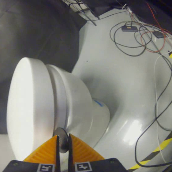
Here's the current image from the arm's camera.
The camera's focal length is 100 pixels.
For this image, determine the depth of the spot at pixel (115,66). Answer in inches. 23.3 inches
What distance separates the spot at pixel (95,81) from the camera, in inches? 25.5 inches
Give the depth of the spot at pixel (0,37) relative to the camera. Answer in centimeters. 33.8 centimeters
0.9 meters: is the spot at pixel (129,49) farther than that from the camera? no
